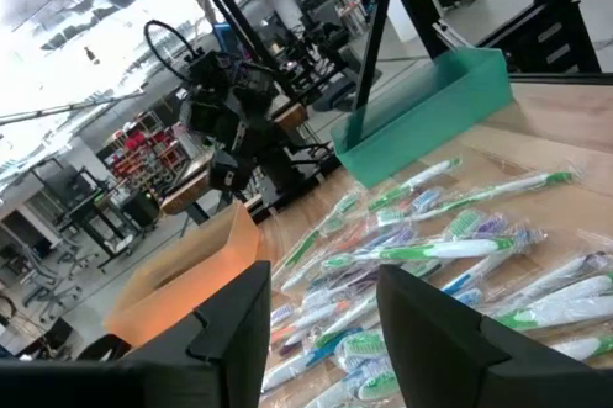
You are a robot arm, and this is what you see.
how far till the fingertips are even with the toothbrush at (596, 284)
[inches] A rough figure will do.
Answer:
Close to 5 inches.
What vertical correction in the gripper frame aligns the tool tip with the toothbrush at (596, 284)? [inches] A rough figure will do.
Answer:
You'd move 3 inches down.
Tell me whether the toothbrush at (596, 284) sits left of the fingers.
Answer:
no
